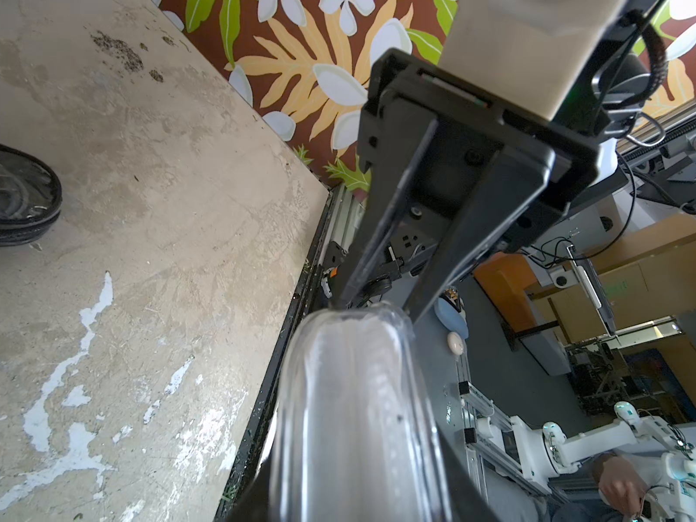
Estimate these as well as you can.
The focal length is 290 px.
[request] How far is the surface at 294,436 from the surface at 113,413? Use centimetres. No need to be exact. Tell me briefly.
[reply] Roughly 29 cm.
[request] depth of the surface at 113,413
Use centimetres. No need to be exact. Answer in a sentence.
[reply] I'd say 26 cm.
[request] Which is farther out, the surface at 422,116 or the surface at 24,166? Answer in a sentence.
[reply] It would be the surface at 24,166.
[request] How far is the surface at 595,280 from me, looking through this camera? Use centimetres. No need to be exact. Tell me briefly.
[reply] 53 cm, roughly.
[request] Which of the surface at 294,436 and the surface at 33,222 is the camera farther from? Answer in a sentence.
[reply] The surface at 33,222 is deeper.
